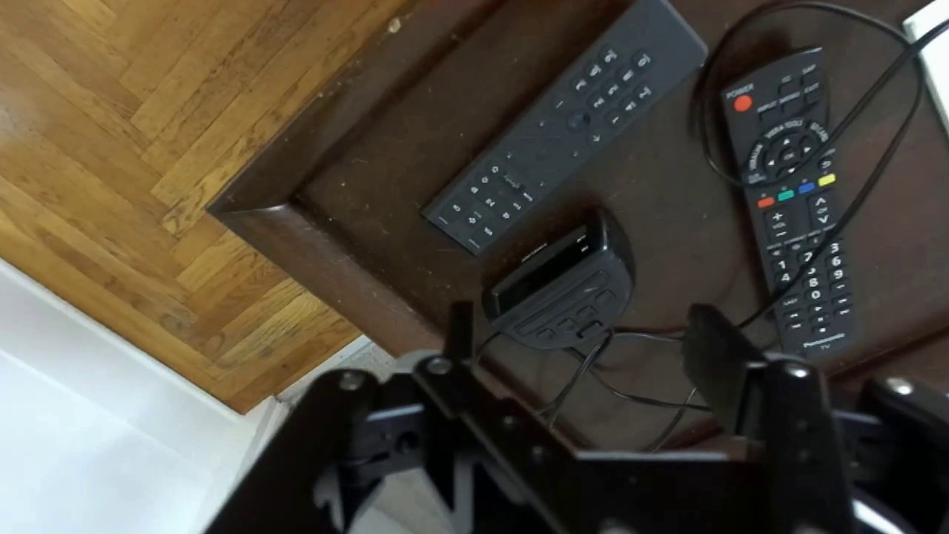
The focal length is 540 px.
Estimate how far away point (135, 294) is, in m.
1.314
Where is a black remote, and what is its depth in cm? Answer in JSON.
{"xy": [800, 223], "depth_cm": 31.4}
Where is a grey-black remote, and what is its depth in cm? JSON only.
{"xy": [556, 141], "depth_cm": 29.4}
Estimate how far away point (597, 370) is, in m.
0.427
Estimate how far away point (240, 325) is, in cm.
135.8
